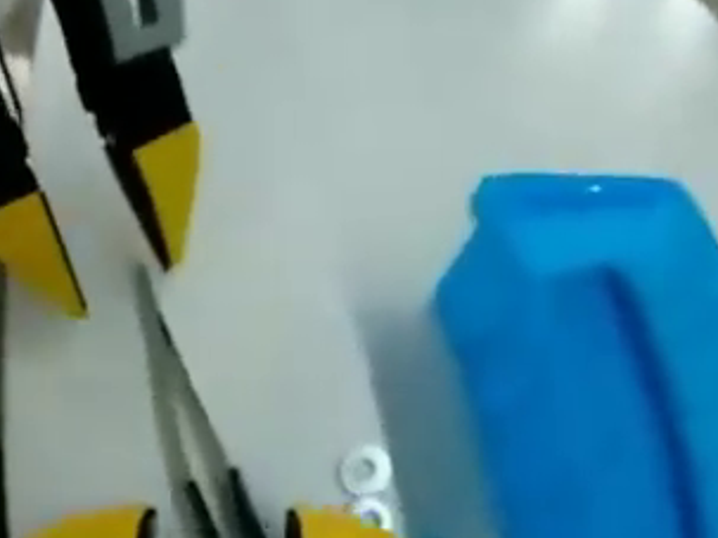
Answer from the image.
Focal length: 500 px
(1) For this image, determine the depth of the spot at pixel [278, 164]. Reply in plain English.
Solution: Maybe 0.204 m.
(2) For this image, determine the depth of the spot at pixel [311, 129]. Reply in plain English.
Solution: Maybe 0.221 m.
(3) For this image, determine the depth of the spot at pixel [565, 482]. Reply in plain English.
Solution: Maybe 0.118 m.
